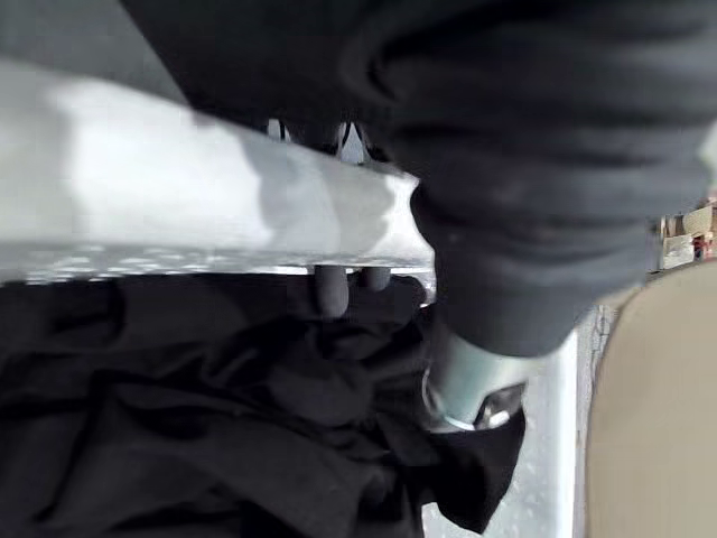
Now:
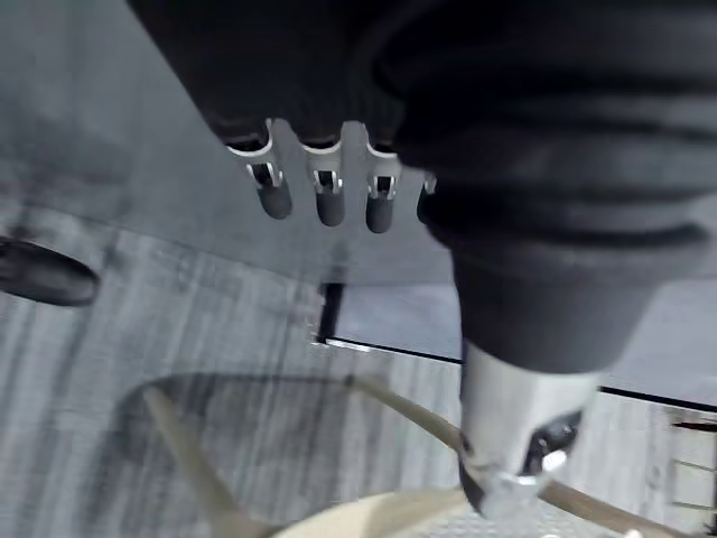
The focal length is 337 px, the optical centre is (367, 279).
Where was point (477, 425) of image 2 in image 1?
moved
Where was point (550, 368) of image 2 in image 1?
on the gripper
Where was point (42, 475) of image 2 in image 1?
out of view
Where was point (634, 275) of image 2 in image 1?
on the gripper
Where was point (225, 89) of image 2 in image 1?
on the gripper
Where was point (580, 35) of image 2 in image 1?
on the gripper
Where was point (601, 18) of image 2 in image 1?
on the gripper
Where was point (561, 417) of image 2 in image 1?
on the gripper
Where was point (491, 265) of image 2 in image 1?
on the gripper
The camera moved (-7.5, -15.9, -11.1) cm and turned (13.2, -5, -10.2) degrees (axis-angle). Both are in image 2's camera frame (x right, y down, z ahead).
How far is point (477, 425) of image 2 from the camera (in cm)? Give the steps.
In image 1: it moved, so can't triangulate
Depth by eye ≈ 12.5 cm
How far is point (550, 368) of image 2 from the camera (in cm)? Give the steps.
In image 1: it moves with the camera, so can't triangulate
Depth by eye ≈ 8.8 cm
